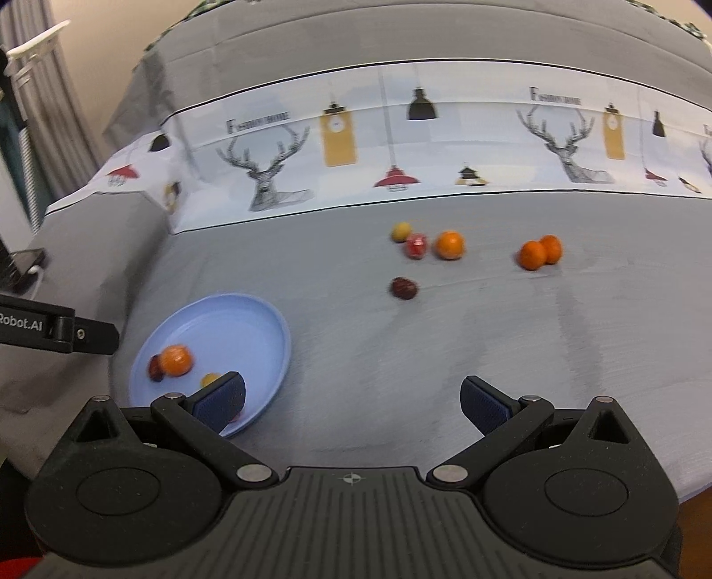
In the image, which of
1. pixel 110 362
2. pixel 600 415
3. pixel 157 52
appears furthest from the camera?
pixel 157 52

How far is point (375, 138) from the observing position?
22.84 inches

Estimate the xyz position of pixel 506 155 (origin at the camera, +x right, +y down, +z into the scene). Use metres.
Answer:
(0.296, -0.278, 0.557)

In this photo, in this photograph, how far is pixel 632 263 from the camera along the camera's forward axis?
0.345 metres

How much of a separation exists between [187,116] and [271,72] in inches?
7.87

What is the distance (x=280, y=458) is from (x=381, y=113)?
22.96 inches

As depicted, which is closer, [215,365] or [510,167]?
[215,365]

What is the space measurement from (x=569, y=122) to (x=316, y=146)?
53.0 cm

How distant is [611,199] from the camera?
0.453 m

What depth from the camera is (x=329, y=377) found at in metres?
0.318

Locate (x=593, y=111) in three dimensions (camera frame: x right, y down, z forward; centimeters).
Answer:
(51.1, -39.9, 48.7)

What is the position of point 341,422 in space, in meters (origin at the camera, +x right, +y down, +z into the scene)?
(-0.011, 0.109, 0.282)

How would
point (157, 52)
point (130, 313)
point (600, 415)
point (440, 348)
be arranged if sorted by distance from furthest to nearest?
point (157, 52) > point (130, 313) > point (440, 348) > point (600, 415)

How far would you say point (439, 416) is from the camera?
26.9cm

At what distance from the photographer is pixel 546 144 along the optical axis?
0.541 meters

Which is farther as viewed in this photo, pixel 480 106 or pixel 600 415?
pixel 480 106

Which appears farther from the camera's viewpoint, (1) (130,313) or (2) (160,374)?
(1) (130,313)

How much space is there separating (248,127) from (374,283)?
436 millimetres

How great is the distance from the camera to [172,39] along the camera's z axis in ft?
1.568

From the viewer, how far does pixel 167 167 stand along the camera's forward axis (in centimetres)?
55.0

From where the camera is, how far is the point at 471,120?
545 millimetres

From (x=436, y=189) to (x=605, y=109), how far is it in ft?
1.535

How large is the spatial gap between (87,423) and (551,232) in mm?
521
